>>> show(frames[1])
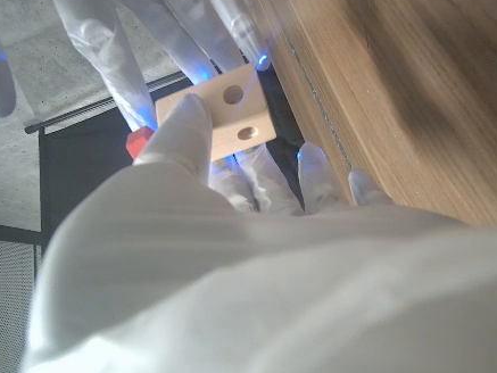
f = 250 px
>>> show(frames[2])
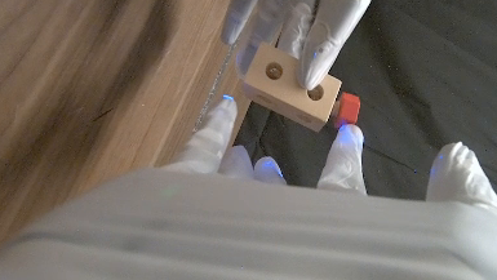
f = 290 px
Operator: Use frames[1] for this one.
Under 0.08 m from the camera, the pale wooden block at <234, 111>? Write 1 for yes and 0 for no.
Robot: 0
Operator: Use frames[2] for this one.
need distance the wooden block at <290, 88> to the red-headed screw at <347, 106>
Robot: 0.041 m
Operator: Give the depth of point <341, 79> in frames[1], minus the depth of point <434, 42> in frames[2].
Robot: -0.439 m
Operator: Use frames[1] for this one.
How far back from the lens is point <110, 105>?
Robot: 0.956 m
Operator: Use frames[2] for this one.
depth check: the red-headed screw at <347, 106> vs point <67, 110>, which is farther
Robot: point <67, 110>
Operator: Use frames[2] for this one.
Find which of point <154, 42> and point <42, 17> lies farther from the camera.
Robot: point <154, 42>
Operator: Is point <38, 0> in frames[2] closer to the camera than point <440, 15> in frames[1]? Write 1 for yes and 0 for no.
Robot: 0
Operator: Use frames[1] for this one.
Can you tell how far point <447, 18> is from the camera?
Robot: 0.131 m
